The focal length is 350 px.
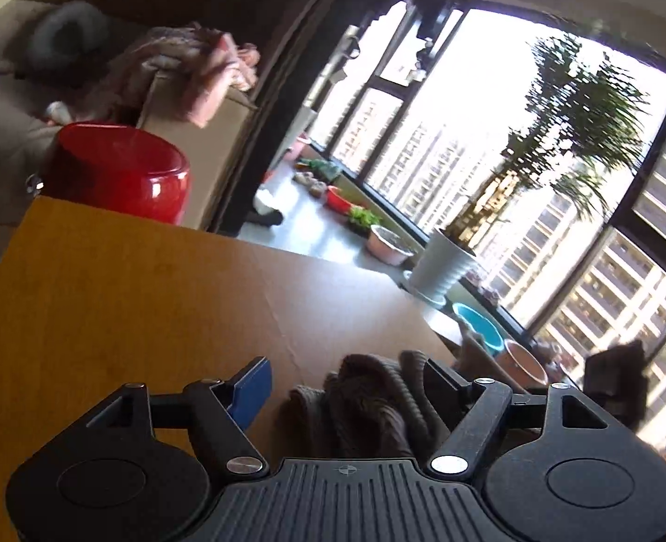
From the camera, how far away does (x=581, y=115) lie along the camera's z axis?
57.81 inches

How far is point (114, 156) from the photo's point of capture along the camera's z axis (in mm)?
384

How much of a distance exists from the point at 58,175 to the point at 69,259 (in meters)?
0.182

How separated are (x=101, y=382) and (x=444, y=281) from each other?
6.412 feet

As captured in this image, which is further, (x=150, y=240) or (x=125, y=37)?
(x=125, y=37)

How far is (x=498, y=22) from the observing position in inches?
84.13

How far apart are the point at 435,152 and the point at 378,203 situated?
2.113 feet

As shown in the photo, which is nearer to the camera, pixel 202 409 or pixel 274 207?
pixel 202 409

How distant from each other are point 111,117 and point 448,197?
2361 millimetres

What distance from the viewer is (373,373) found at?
0.804ft

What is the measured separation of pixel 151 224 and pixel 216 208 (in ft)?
2.370

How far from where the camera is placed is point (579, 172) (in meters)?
1.594

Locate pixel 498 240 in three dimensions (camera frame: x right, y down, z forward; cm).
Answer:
(108.0, -20.8, 209.8)

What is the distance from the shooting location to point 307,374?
0.966 ft

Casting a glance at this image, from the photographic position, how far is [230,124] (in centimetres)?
70.6

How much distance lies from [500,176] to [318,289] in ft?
5.919

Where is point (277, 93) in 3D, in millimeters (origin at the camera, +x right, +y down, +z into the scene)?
(-168, -527, 932)

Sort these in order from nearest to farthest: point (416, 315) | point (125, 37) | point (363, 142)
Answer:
point (416, 315)
point (125, 37)
point (363, 142)

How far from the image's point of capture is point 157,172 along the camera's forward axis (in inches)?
16.19

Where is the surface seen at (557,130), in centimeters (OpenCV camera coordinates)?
(128.8, -82.6, 159.2)

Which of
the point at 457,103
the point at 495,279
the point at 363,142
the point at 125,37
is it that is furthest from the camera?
the point at 363,142

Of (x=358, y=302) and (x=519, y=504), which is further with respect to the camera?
(x=358, y=302)

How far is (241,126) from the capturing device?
2.389 ft
